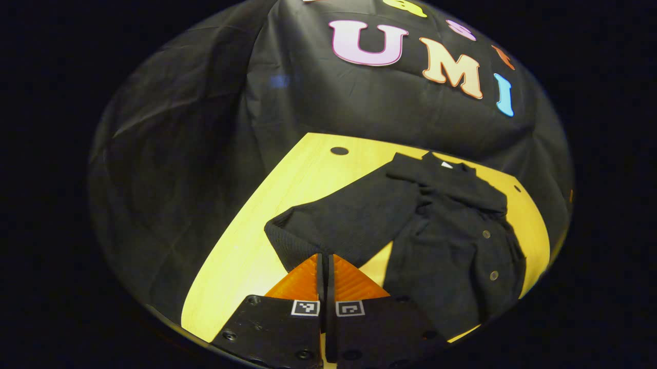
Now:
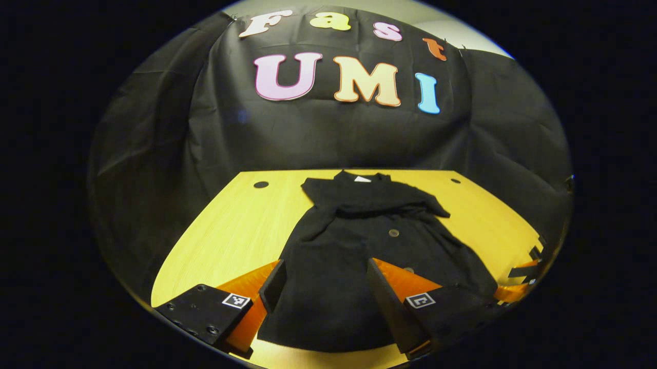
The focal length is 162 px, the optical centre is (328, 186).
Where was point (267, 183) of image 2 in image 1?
[346, 150]
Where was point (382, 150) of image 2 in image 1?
[459, 138]
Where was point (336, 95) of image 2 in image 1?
[425, 73]
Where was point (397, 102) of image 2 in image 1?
[480, 95]
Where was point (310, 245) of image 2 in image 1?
[424, 238]
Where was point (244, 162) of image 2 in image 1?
[312, 123]
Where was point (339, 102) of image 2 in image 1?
[426, 80]
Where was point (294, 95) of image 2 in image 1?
[380, 62]
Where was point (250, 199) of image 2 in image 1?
[331, 166]
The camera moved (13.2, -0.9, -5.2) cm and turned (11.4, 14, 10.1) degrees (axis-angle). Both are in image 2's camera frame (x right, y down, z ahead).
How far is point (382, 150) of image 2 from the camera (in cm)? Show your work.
Same point in image 1: (459, 138)
Lens distortion: too large to triangulate
Depth by eye ~ 74.3 cm
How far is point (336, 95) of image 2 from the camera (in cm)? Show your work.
Same point in image 1: (425, 73)
Lens distortion: too large to triangulate
Depth by eye ~ 60.2 cm
